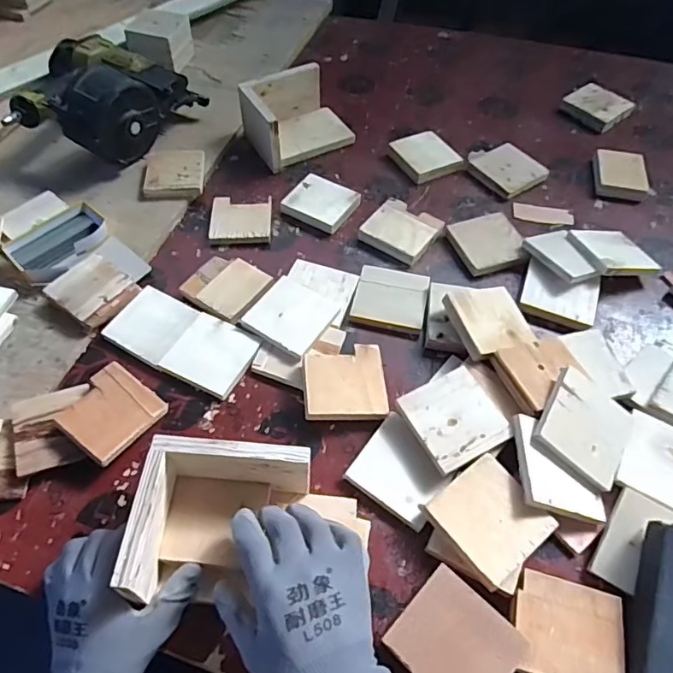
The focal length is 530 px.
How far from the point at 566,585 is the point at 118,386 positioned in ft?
1.58

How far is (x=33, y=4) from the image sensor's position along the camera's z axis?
1.03 m

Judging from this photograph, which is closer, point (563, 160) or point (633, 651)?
point (633, 651)

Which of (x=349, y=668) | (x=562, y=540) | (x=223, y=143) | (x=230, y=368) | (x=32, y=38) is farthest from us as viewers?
(x=32, y=38)

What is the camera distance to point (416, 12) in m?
1.97

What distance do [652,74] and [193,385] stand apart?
3.245ft

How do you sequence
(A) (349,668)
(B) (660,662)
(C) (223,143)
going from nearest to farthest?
(A) (349,668)
(B) (660,662)
(C) (223,143)

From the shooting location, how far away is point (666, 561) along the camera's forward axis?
1.559ft

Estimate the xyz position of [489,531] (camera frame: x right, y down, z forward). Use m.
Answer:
(0.140, 0.180, 0.501)

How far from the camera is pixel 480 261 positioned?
2.355ft

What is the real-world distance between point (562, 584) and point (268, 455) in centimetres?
28.8

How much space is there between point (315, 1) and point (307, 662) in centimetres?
124.2

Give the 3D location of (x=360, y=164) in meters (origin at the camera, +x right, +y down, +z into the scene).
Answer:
(0.037, -0.275, 0.842)

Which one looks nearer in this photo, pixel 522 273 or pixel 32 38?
pixel 522 273

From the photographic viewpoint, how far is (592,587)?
51.1 cm

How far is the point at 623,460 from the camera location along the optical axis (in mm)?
553

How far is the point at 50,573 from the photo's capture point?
0.45 m

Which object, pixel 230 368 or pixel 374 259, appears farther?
pixel 374 259

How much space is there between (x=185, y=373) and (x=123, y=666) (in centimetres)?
29.1

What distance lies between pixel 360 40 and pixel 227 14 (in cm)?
29.4

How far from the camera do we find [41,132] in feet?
2.81

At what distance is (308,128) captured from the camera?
2.851ft

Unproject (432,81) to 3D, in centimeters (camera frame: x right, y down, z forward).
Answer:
(17.6, -47.4, 98.2)
